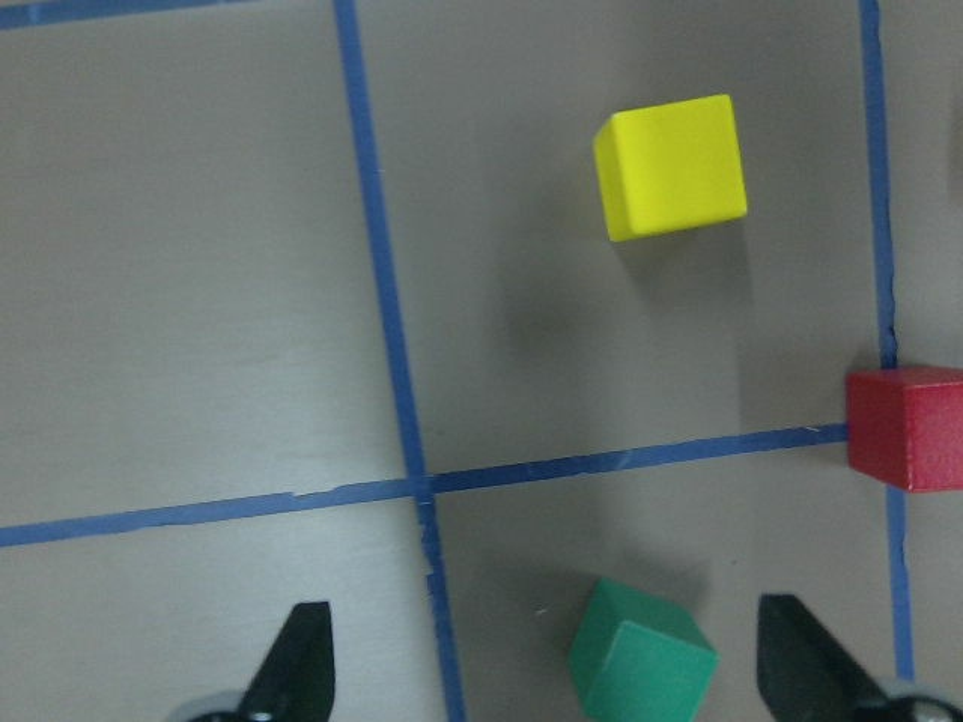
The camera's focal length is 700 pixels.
Q: Can you confirm the red block lies to the right of the end effector?
A: yes
Q: How far in front of the end effector tip, along its axis, is the red block? Roughly is fine.
A: 217 millimeters
Q: how much up/down does the arm need to go, in the gripper's own frame, to face the red block straight on
Roughly is fine.
A: up 7 millimeters
